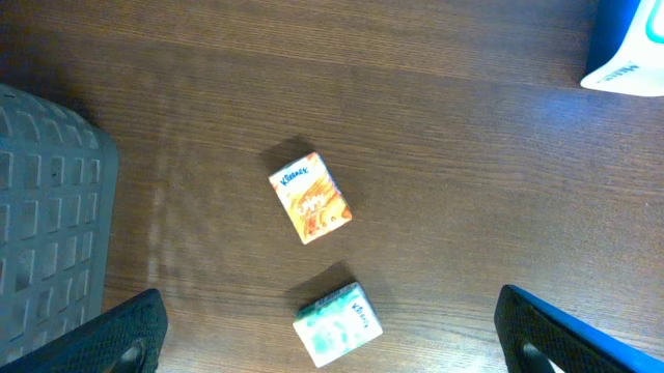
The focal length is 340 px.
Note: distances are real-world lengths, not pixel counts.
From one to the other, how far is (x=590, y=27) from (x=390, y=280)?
325 mm

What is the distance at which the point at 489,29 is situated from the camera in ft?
1.105

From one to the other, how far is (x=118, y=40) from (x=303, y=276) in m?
0.313

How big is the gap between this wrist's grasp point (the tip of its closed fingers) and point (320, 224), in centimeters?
22.8

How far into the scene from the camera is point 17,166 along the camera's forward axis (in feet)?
0.724

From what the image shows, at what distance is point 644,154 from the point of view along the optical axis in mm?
337

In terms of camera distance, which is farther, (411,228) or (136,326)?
(411,228)

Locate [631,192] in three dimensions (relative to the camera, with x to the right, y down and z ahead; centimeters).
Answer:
(30.4, 0.5, 33.9)

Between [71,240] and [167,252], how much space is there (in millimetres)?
91

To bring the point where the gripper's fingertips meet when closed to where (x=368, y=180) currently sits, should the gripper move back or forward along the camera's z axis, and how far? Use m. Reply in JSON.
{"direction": "forward", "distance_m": 0.252}

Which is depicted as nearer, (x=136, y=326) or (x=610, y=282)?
(x=136, y=326)

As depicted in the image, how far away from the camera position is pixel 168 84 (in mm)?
349

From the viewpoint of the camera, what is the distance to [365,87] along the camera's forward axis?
0.343 m

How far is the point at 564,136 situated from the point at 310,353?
1.101ft

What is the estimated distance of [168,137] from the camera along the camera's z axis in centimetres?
35.2

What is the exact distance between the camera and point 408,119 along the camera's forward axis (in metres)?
0.343

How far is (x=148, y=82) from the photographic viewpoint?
350 millimetres

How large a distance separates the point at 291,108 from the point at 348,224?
133 mm

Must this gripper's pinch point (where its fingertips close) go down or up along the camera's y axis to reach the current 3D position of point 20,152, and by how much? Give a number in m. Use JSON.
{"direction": "up", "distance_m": 0.056}

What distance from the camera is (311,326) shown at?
32.7 centimetres

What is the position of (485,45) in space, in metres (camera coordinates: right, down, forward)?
(0.153, -0.143, 0.338)

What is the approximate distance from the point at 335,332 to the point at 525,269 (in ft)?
0.674

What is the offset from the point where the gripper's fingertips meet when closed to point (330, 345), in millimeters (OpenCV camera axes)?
(-2, 121, 232)

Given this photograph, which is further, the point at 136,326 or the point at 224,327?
the point at 224,327

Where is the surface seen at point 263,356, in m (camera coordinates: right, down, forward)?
(-0.075, 0.182, 0.359)
